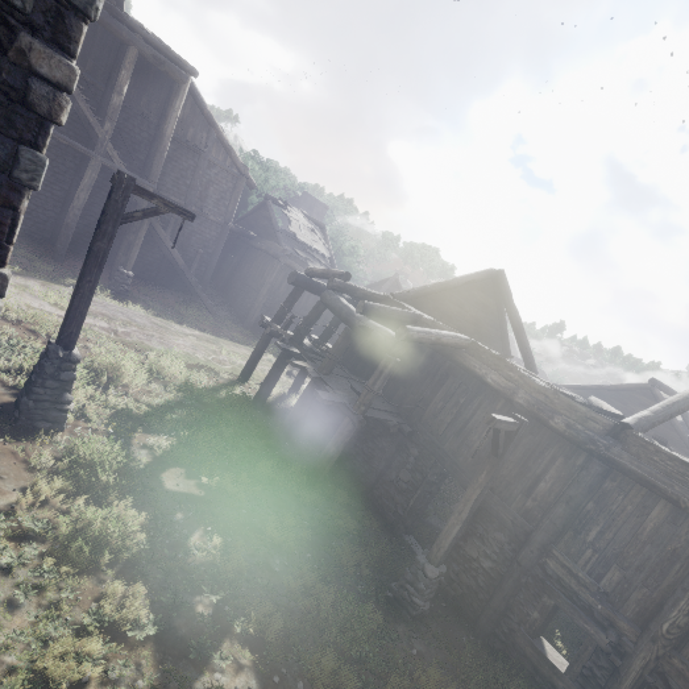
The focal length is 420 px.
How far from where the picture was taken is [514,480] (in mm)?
9757

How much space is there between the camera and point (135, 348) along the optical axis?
49.0 ft

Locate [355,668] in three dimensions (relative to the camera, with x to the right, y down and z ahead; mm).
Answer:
(179, 5259, 6471)

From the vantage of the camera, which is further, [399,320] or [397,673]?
[399,320]

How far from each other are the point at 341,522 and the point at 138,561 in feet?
16.9

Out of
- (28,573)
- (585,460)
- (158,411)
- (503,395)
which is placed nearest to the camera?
(28,573)

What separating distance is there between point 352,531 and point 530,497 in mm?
4412

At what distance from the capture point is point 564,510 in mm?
8595

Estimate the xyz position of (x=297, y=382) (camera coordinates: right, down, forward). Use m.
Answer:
(-2.08, 1.76, 18.76)

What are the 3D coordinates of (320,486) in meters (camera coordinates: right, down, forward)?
(-0.68, 4.22, 12.17)

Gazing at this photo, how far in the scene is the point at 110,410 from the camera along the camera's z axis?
35.3 feet

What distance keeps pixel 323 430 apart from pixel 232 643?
375 inches

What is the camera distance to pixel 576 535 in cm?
837

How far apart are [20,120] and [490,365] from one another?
10.4m

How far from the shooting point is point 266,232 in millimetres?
29125

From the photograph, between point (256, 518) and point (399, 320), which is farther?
point (399, 320)

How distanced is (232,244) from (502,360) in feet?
81.9

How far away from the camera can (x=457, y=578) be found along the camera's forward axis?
9.85 meters

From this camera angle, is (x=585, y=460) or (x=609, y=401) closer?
(x=585, y=460)

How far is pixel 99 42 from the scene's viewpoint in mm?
20034

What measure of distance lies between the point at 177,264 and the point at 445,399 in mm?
17572

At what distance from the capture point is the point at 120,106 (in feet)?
63.8

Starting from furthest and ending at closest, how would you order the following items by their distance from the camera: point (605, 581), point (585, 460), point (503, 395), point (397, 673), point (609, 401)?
1. point (609, 401)
2. point (503, 395)
3. point (585, 460)
4. point (605, 581)
5. point (397, 673)
